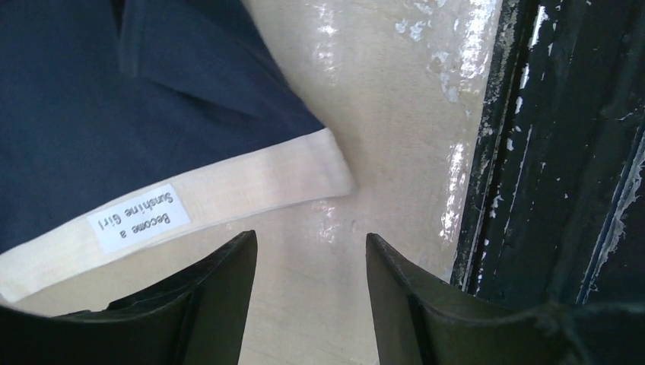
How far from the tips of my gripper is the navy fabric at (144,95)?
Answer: roughly 0.129 metres
